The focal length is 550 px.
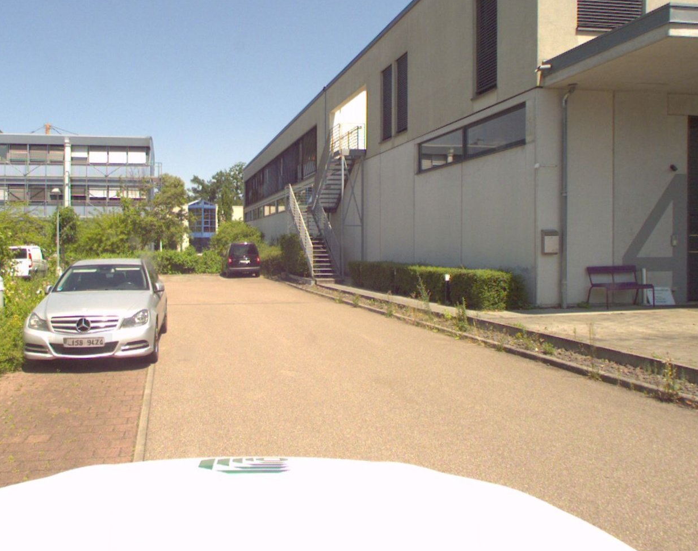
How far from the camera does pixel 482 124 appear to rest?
1550 centimetres

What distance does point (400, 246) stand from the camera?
771 inches

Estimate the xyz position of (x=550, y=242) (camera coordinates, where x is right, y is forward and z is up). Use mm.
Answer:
(4087, 12785, 721)

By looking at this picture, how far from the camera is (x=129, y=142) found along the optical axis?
3976 cm

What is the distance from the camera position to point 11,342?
667 cm

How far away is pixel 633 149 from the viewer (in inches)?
531

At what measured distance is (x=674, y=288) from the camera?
14.0 metres

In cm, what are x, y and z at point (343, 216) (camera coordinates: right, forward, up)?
(-46, 2533, 263)

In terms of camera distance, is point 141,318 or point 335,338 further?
point 335,338

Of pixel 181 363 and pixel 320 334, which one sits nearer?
pixel 181 363

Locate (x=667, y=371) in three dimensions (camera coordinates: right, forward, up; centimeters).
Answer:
(348, 719, -105)

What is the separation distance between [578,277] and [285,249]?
14978 mm

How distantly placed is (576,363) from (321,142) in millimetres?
22497

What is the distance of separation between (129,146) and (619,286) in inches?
1436

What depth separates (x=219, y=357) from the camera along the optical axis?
777 centimetres

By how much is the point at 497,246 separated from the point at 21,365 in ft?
36.1

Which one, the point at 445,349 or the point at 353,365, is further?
the point at 445,349

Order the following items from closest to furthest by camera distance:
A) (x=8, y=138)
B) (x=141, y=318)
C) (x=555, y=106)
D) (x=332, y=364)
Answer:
(x=141, y=318), (x=332, y=364), (x=555, y=106), (x=8, y=138)

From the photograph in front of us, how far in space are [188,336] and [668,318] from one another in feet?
29.1

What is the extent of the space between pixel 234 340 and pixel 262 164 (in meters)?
37.8

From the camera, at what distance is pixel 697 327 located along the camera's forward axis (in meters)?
10.5

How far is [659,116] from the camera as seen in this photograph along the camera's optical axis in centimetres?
1368

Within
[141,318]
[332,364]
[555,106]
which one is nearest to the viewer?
[141,318]
